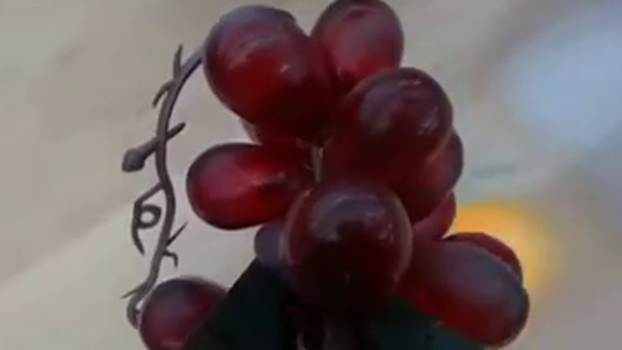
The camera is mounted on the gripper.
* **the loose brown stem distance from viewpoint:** 25.4cm
